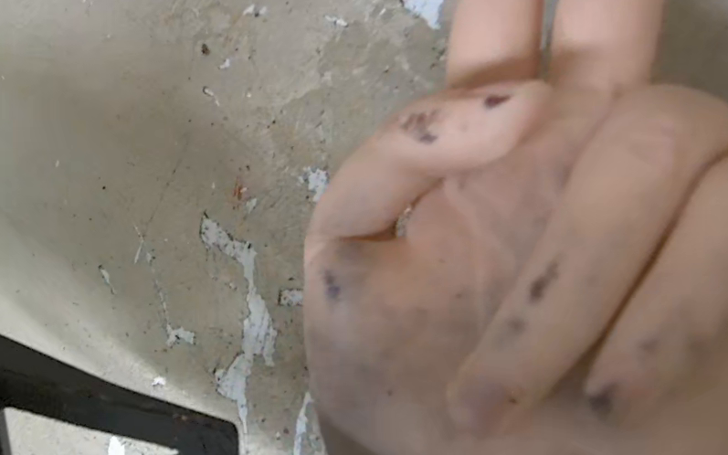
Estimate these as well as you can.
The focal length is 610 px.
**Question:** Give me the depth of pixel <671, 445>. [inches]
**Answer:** about 4 inches

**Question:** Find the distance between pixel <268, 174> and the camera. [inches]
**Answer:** about 9 inches

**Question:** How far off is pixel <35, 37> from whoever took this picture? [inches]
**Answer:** about 12 inches

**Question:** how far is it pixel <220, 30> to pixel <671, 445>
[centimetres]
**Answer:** about 20 centimetres

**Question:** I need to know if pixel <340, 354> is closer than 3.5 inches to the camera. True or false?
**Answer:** false

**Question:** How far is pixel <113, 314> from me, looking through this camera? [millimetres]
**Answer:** about 252 millimetres

